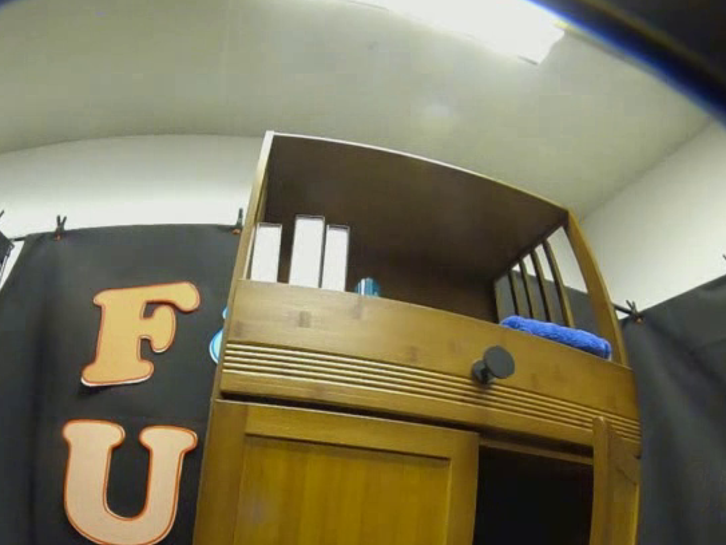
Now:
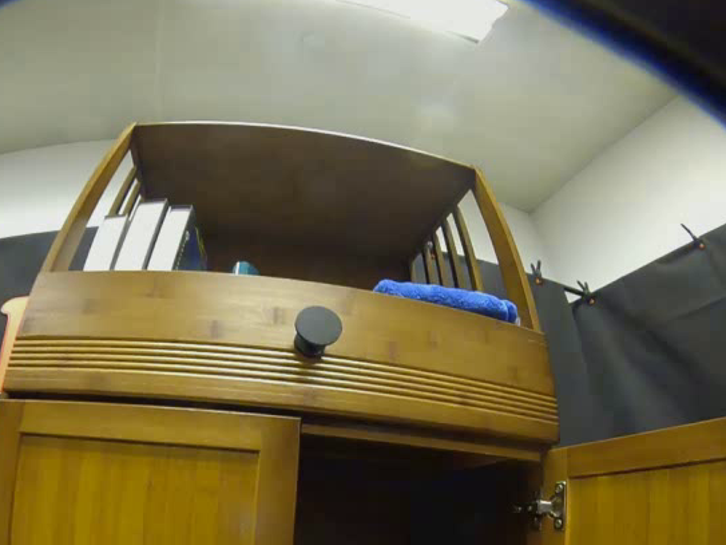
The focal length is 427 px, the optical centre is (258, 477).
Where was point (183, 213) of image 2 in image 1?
[342, 233]
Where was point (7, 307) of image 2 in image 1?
[100, 299]
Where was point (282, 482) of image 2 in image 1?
[467, 485]
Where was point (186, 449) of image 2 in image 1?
[397, 455]
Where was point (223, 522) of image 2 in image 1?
[424, 516]
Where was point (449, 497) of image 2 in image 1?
[539, 498]
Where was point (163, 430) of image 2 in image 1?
[379, 438]
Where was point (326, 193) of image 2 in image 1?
[435, 218]
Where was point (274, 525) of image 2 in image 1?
[460, 519]
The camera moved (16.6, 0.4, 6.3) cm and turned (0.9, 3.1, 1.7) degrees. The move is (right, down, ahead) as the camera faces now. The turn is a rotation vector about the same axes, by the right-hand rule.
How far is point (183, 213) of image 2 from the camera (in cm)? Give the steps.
Same point in image 1: (342, 233)
Lens distortion: too large to triangulate
Depth by eye ≈ 43.4 cm
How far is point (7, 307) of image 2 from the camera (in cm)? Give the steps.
Same point in image 1: (100, 299)
Lens distortion: too large to triangulate
Depth by eye ≈ 86.8 cm
